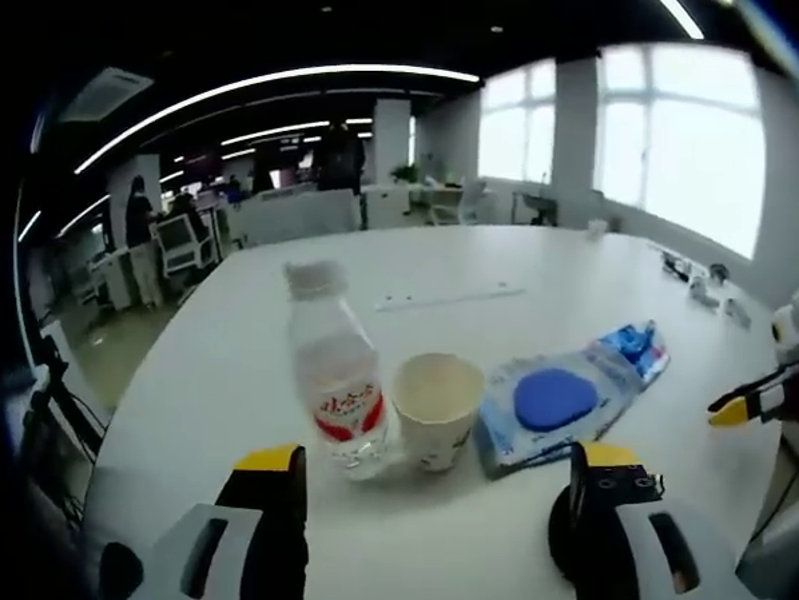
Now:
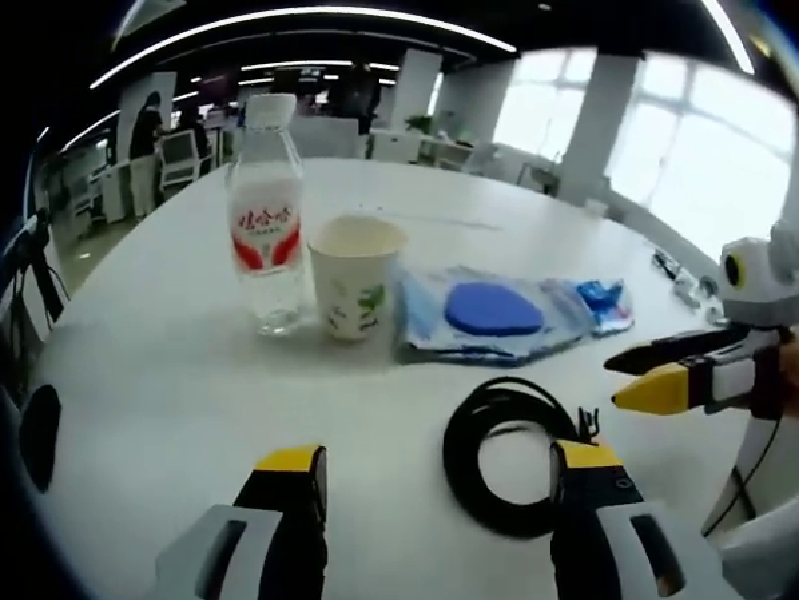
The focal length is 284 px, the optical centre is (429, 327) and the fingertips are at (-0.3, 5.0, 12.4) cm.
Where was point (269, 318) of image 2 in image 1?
[353, 457]
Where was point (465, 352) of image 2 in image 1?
[545, 453]
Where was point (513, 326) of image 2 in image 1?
[576, 411]
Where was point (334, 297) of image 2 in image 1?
[428, 448]
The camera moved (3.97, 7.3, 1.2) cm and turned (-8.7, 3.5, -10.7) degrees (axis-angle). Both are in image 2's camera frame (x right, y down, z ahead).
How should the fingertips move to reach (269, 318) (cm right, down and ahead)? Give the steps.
Match in image 1: (353, 457)
Lens distortion: too large to triangulate
Depth by eye ~ 19.1 cm
Right of the camera ~ -12.2 cm
Down from the camera ~ -0.7 cm
From the fingertips = (right, down, depth) - fingertips = (-12.2, -0.7, 19.1) - (-0.3, 5.0, 12.4) = (-11.9, -5.7, 6.7) cm
Between the fingers? no
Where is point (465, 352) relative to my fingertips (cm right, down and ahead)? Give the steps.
Match in image 1: (545, 453)
Lens distortion: too large to triangulate
Depth by eye ~ 22.8 cm
Right of the camera = (x - centre x) * depth / focal length = (465 - 429) * 22.8 / 284 = 2.9 cm
Down from the camera = (y - centre y) * depth / focal length = (352 - 327) * 22.8 / 284 = 2.0 cm
From the fingertips = (right, down, depth) - fingertips = (2.9, 2.0, 22.8) - (-0.3, 5.0, 12.4) = (3.2, -3.0, 10.4) cm
Between the fingers? no
